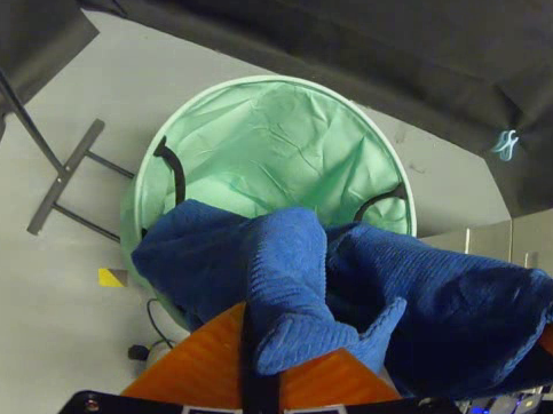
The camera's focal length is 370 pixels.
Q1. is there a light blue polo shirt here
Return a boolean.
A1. False

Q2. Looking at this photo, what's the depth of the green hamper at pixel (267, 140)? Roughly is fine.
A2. 0.64 m.

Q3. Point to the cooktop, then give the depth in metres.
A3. I can't find the cooktop in this picture.

